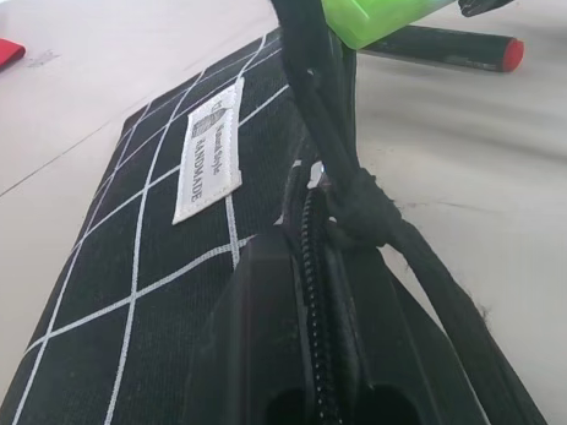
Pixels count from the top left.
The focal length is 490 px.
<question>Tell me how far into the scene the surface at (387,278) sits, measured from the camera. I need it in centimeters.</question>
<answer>7.2</answer>
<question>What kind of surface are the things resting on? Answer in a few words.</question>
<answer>A pale, smooth tabletop-like surface</answer>
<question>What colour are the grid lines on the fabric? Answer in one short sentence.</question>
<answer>The grid lines are white.</answer>
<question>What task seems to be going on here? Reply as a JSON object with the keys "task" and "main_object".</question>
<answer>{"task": "handling a zippered pouch, perhaps to open it or put pens in or take them out", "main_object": "zippered fabric pouch"}</answer>
